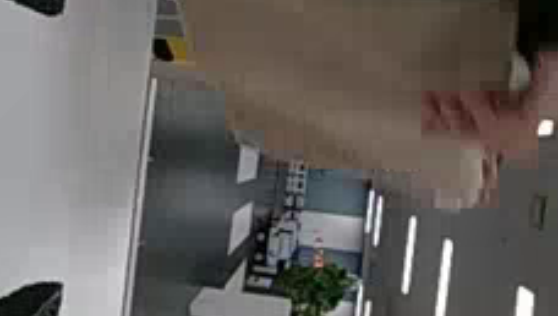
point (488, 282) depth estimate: 4.96m.
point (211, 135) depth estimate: 4.96m.
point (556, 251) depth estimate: 3.61m.
